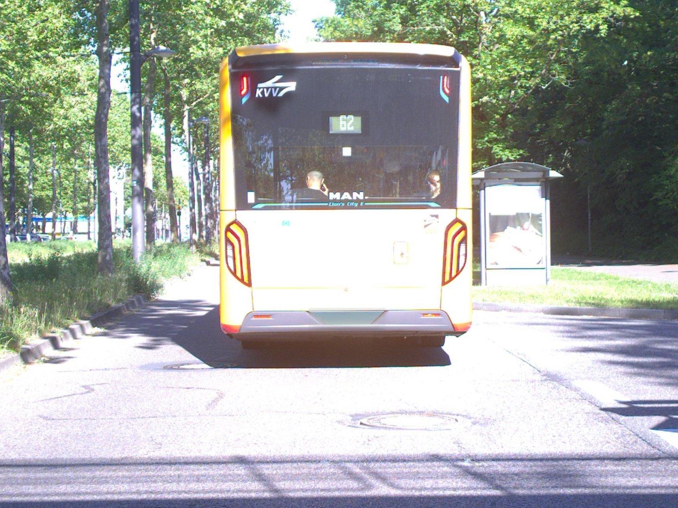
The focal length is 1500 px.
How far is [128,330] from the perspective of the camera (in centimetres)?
2127

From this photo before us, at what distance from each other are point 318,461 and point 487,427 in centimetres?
203

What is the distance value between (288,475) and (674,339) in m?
10.2

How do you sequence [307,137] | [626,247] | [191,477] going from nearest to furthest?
[191,477] < [307,137] < [626,247]

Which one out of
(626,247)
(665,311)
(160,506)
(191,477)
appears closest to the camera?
(160,506)

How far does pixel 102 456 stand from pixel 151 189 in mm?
30253

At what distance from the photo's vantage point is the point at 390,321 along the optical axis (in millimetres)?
14348

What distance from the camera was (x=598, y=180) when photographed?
54.8 m

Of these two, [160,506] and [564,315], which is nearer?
[160,506]

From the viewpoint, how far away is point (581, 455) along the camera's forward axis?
32.2ft

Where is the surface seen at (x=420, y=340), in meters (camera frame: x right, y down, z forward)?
(0.83, 0.87, 15.26)

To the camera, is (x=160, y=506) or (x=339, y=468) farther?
(x=339, y=468)

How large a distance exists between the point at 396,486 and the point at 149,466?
1.70 metres

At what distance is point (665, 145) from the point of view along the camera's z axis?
159ft

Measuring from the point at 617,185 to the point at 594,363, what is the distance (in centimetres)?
3855

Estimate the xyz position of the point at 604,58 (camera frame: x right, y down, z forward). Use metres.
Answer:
(7.66, -5.61, 43.16)

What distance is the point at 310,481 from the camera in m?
8.88

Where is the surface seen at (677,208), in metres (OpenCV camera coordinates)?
(11.14, -1.48, 49.09)

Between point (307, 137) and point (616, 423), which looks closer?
point (616, 423)

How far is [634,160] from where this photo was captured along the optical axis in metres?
48.8

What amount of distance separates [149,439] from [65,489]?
1.87m

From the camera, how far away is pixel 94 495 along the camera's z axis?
844 centimetres

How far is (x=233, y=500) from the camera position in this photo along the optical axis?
27.1 feet
